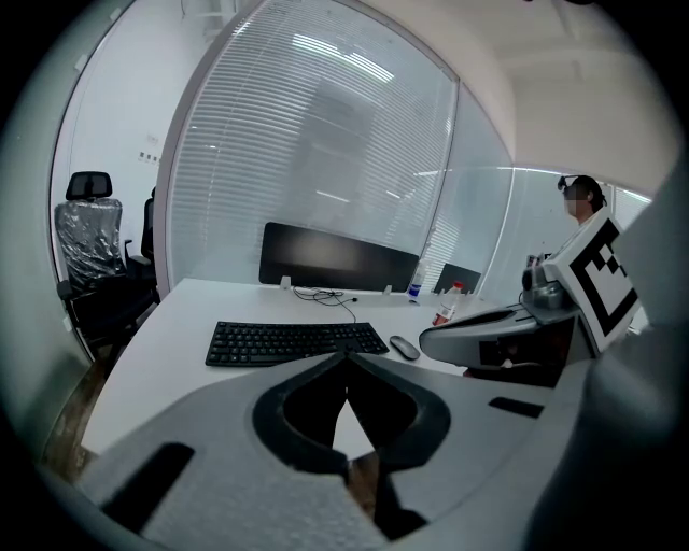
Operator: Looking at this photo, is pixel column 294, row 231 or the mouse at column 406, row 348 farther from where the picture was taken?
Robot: pixel column 294, row 231
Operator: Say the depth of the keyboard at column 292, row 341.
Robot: 36.4 cm
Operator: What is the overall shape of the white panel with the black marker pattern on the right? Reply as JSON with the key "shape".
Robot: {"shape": "square"}
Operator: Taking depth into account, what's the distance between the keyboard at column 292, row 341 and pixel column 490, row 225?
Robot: 182.6 cm
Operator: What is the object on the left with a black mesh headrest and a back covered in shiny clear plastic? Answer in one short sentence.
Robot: It is an office chair.
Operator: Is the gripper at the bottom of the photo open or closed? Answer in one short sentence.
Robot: The gripper's tips are together, so it is closed.
